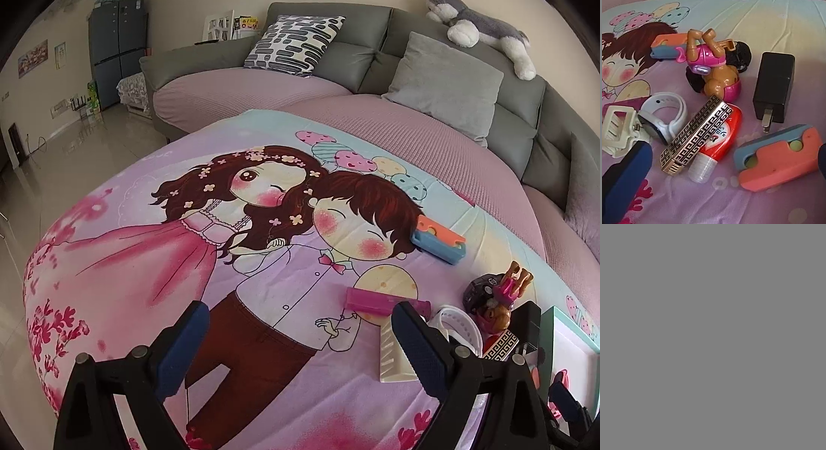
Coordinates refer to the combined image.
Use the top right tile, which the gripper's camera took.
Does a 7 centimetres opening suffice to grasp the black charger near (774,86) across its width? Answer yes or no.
yes
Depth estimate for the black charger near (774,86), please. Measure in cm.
15.9
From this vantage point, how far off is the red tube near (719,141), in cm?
16.1
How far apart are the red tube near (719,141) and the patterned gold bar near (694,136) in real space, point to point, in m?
0.022
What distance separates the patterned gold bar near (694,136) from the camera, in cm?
15.2
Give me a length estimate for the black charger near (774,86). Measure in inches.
2.7
